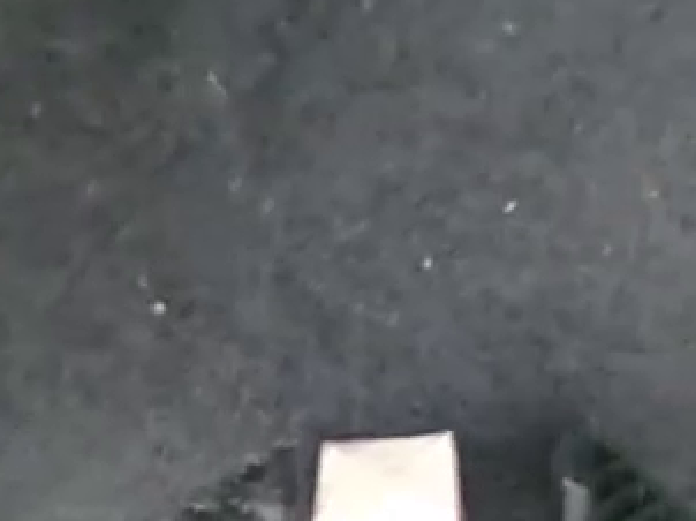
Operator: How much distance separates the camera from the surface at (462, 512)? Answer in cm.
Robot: 12.6 centimetres
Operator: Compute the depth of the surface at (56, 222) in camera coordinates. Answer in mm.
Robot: 117 millimetres
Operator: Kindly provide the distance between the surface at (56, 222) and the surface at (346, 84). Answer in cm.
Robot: 3.6 centimetres
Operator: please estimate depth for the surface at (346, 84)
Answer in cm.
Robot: 10.9 centimetres
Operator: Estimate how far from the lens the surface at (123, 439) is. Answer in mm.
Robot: 126 millimetres
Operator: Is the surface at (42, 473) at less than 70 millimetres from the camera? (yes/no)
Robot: no
